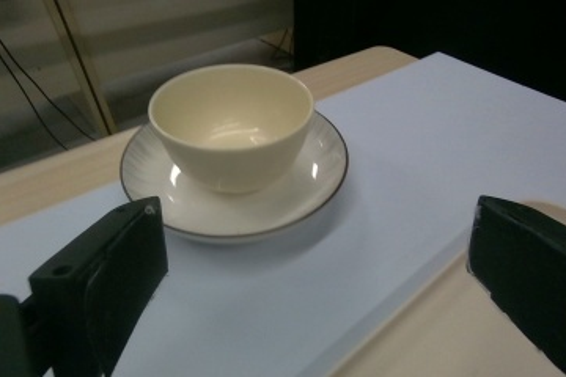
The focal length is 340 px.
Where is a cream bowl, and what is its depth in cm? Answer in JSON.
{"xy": [231, 110], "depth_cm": 30.7}
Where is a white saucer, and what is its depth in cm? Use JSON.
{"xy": [211, 215], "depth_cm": 25.6}
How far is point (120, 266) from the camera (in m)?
0.07
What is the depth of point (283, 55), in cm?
182.1
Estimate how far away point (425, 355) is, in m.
0.19
